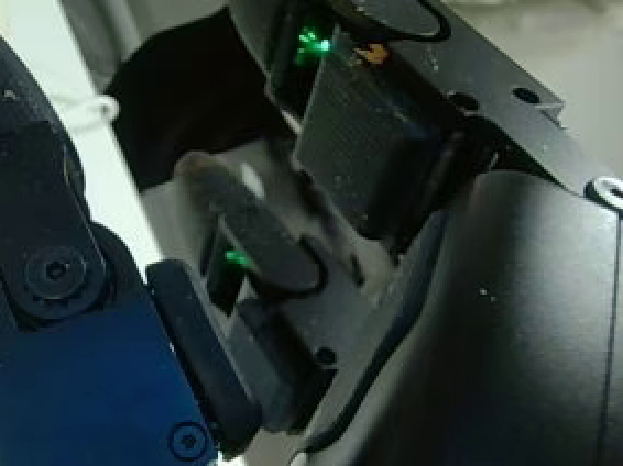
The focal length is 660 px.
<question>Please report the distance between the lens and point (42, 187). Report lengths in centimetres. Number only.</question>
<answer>8.0</answer>
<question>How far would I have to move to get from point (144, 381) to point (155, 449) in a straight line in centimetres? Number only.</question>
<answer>0.8</answer>
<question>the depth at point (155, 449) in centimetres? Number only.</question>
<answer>6.9</answer>
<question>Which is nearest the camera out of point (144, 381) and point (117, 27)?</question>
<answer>point (144, 381)</answer>
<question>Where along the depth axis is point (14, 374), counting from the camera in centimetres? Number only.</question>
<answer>7.0</answer>
